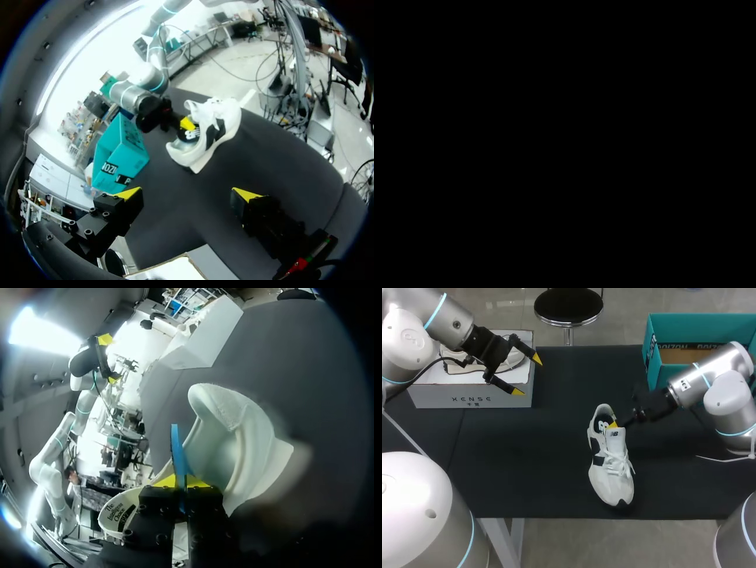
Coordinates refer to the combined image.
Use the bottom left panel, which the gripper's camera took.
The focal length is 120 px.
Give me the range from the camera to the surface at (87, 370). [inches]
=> 8.9in
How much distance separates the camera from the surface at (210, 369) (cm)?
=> 30.6cm
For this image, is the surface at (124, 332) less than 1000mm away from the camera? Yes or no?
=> no
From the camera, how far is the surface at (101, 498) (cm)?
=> 149.2cm
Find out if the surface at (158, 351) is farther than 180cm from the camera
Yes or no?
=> yes
